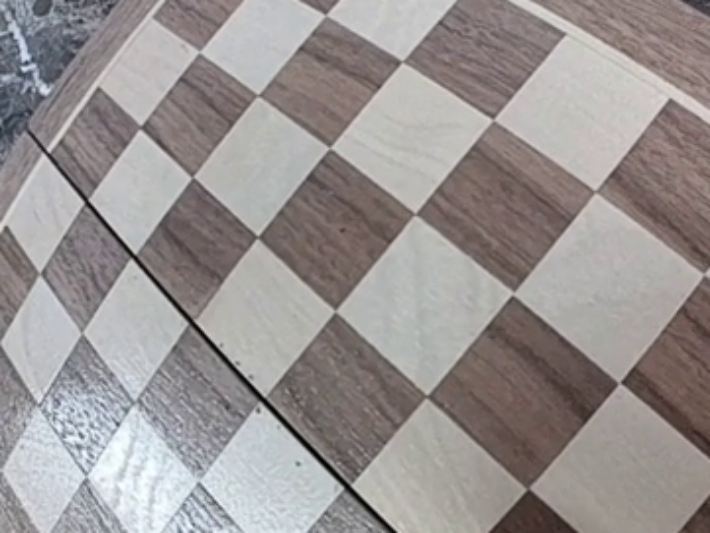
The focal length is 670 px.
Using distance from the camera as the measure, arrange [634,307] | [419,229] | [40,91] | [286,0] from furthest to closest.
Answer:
[40,91]
[286,0]
[419,229]
[634,307]

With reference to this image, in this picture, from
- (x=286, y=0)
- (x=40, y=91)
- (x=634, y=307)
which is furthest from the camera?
(x=40, y=91)

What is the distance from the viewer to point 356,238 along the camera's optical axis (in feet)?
0.54

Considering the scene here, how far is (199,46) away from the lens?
0.20m

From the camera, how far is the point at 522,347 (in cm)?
14.3

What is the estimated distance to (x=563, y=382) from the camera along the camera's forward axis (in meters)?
0.14

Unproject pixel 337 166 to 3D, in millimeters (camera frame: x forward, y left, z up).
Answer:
(171, 5, 26)

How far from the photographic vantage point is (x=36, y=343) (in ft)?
0.66

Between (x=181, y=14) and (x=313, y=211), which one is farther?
(x=181, y=14)

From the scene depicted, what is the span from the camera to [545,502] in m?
0.13

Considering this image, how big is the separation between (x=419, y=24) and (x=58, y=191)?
128mm

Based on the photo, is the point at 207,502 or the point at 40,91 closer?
the point at 207,502

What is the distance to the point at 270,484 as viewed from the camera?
158 millimetres

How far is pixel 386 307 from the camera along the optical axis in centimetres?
15.7

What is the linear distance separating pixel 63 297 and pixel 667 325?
0.17m

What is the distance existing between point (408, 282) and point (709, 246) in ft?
0.23

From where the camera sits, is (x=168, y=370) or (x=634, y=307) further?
(x=168, y=370)

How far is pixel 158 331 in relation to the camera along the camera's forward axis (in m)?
0.18

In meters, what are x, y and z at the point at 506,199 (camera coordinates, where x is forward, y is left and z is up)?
(0.152, -0.035, 0.016)

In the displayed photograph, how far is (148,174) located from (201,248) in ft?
0.11

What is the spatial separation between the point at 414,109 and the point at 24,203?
0.463 ft

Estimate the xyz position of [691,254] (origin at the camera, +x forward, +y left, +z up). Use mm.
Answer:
(133, -72, 3)
